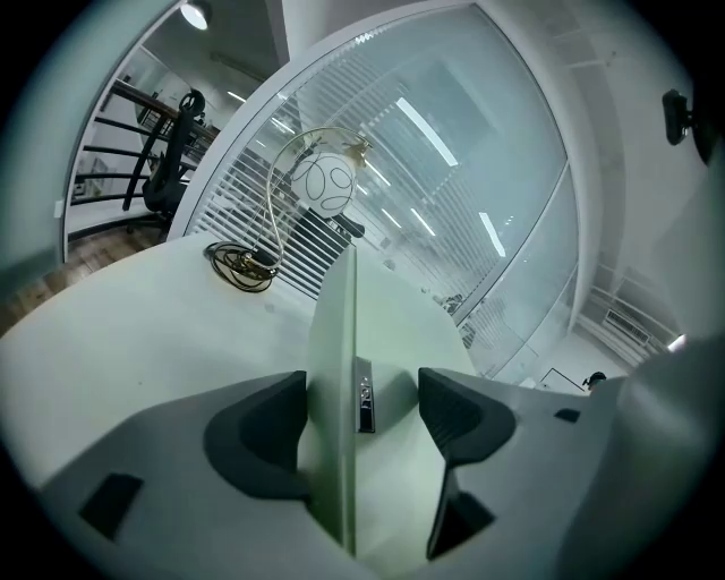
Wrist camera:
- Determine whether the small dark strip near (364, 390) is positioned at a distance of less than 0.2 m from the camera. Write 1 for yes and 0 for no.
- 1
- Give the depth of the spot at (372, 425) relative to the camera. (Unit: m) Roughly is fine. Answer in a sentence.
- The estimated depth of the spot at (372, 425) from the camera is 0.06 m.
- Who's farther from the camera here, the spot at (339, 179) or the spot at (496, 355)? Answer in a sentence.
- Between the spot at (496, 355) and the spot at (339, 179), the one that lies farther from the camera is the spot at (496, 355).
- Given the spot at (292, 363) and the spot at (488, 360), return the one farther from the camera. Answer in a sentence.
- From the camera's viewpoint, the farther of the spot at (292, 363) and the spot at (488, 360) is the spot at (488, 360).
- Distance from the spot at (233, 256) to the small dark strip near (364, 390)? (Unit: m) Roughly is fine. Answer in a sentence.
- The small dark strip near (364, 390) and the spot at (233, 256) sit about 0.39 m from each other.
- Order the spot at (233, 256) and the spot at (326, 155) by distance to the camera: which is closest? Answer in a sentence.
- Of the spot at (233, 256) and the spot at (326, 155), the camera is closer to the spot at (326, 155).
